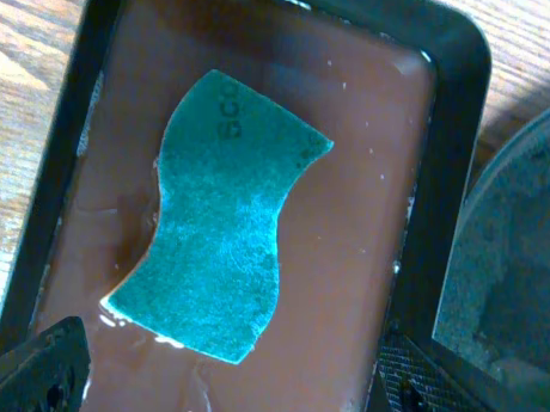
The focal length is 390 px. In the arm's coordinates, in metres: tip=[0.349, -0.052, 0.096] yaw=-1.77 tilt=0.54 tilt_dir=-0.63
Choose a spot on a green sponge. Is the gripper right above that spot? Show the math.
Green sponge: at (196, 293)
Spot straight below the gripper: (191, 285)
Offset right in the image ≈ 0.003 m
Offset up in the image ≈ -0.004 m
Image right, in the arm's axes = (cos(yaw), sin(yaw)) = (cos(-1.77), sin(-1.77)) = (-0.198, -0.980)
Image up, in the arm's axes = (-sin(yaw), cos(yaw)) = (0.980, -0.198)
Move = offset right * image right + offset up * image up = 0.003 * (-0.198, -0.980) + (-0.004) * (0.980, -0.198) = (-0.005, -0.002) m
New position = tip + move = (0.349, -0.052) + (-0.005, -0.002) = (0.344, -0.054) m
Distance to move = sqrt((-0.005)^2 + (-0.002)^2) = 0.005 m
Lined up (within 0.02 m)? 0.005 < 0.02, so yes
